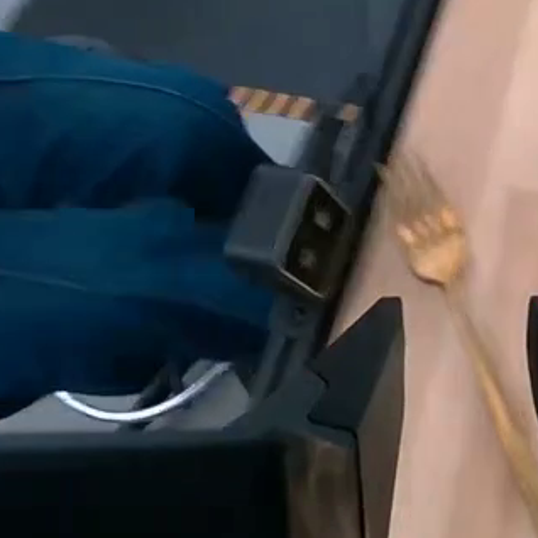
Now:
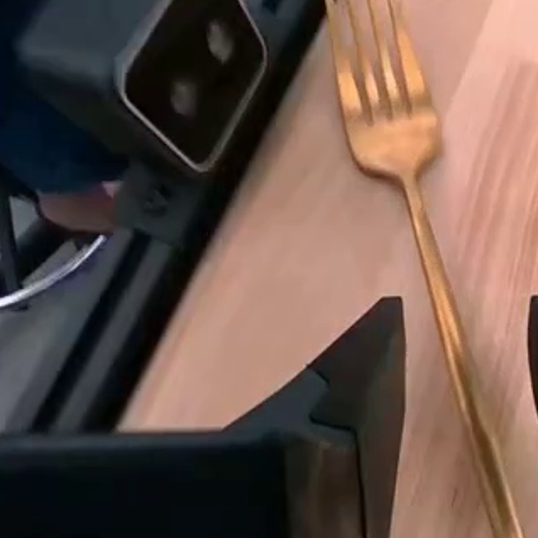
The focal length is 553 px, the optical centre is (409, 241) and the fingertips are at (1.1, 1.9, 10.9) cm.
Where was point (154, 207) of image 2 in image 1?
[296, 321]
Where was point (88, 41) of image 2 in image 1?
[258, 241]
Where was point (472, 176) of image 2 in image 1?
[492, 274]
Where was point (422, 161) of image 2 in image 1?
[457, 268]
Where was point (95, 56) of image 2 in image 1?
[263, 249]
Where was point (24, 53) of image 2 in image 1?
[227, 252]
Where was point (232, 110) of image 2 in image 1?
[332, 252]
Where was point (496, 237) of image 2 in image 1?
[511, 312]
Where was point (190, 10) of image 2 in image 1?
[306, 211]
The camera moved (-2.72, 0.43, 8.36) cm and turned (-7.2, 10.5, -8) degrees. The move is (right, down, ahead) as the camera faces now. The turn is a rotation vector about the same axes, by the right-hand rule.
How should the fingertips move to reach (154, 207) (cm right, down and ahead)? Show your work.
In image 1: (296, 321)
Lens distortion: small
Corrected for the turn = (296, 321) rotated by (7.2, -10.5, 8) degrees = (181, 229)
Shift in x = 181 - 154 = 27 px
Pixels from centre = 181 - 409 = -228 px
Depth = (focal length · move right - pixels from centre · move ahead) / shift = (553 · (-2.72) - (-228) · 8.36) / 27 = (-1504.16 - (-1906.08)) / 27 = 401.92 / 27 = 14.9 cm
Right of the camera = (x - centre x) · depth / focal length = (154 - 409) · 14.9 / 553 = -6.9 cm
Down from the camera = (y - centre y) · depth / focal length = (207 - 241) · 14.9 / 553 = -0.9 cm
From the fingertips = (right, down, depth) - fingertips = (-6.9, -0.9, 14.9) - (1.1, 1.9, 10.9) = (-8.0, -2.8, 4.0) cm
Between the fingers? no
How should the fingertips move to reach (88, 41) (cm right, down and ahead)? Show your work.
In image 1: (258, 241)
Lens distortion: small
Corrected for the turn = (258, 241) rotated by (7.2, -10.5, 8) degrees = (147, 138)
Shift in y = 138 - 41 = 97 px
Pixels from centre = 138 - 241 = -103 px
Depth = (focal length · move down - pixels from centre · move ahead) / shift = (553 · 0.43 - (-103) · 8.36) / 97 = (237.79 - (-861.08)) / 97 = 1098.87 / 97 = 11.3 cm
Right of the camera = (x - centre x) · depth / focal length = (88 - 409) · 11.3 / 553 = -6.6 cm
Down from the camera = (y - centre y) · depth / focal length = (41 - 241) · 11.3 / 553 = -4.1 cm
From the fingertips = (right, down, depth) - fingertips = (-6.6, -4.1, 11.3) - (1.1, 1.9, 10.9) = (-7.7, -6.0, 0.4) cm
Between the fingers? no
